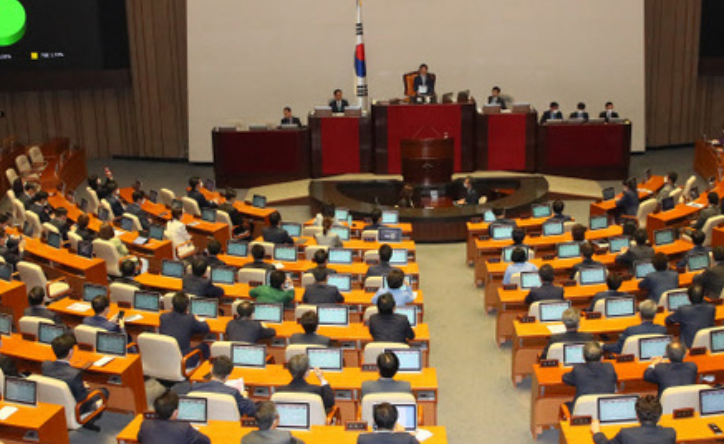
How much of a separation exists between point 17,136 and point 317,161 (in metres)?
8.08

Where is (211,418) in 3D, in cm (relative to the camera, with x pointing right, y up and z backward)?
(-128, -167, -820)

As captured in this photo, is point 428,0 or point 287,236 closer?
point 287,236

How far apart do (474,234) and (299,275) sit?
3.34 m

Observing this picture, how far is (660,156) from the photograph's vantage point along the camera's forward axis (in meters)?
22.2

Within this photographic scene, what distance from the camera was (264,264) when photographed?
40.4 ft

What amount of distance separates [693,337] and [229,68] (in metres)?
14.4

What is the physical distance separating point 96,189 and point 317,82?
688 cm

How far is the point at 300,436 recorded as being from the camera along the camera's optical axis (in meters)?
7.80

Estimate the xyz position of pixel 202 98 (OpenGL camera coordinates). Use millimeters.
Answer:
(-3675, 2863, -21880)

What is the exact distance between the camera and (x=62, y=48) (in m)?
22.0

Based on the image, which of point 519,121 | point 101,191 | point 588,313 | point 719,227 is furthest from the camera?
point 519,121

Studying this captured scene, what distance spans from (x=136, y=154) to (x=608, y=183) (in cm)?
1143

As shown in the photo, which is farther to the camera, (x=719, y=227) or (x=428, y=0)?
(x=428, y=0)

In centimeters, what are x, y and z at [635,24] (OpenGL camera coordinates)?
(630, 456, -2123)

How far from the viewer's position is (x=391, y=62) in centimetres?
2147

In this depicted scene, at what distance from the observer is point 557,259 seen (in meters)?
12.9

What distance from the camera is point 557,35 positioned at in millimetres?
21386

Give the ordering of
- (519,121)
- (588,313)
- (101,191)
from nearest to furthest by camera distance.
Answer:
(588,313)
(101,191)
(519,121)

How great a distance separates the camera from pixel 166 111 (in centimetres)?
2301

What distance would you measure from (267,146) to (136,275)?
7851 mm

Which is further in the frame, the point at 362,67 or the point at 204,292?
the point at 362,67

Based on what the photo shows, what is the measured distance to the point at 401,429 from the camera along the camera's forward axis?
7568mm
